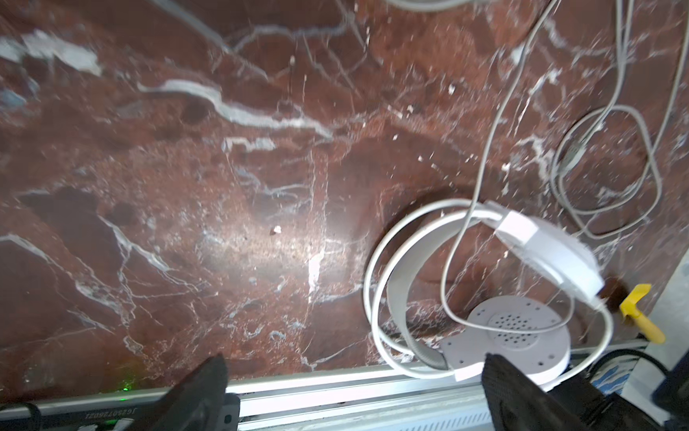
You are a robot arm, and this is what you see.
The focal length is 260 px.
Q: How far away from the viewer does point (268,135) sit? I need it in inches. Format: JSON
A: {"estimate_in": 7.9}
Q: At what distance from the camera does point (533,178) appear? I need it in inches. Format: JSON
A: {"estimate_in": 11.7}
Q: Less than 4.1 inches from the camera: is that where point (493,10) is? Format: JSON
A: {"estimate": false}
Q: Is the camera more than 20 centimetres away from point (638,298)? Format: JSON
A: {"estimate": true}
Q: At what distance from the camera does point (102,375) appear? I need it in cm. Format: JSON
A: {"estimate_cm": 21.9}
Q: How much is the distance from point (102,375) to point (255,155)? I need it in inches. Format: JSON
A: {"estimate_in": 8.2}
